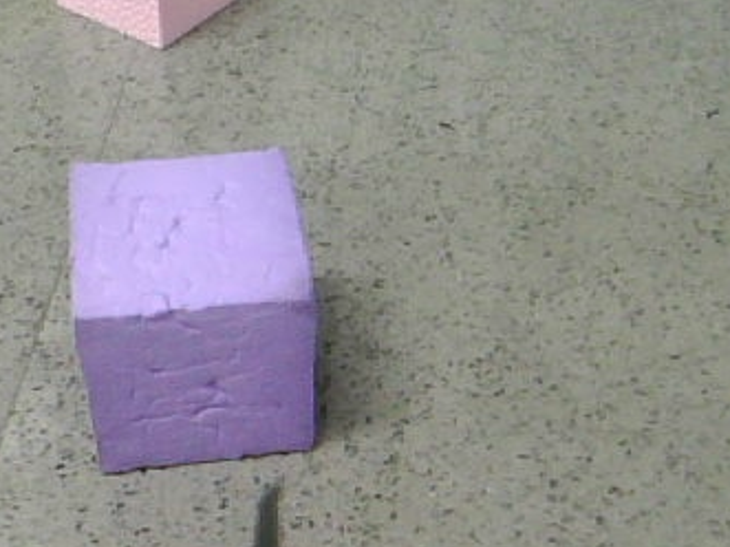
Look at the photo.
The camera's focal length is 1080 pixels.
the purple cube at (192,274) real width - 0.056 m
real length of the purple cube at (192,274) - 0.080 m
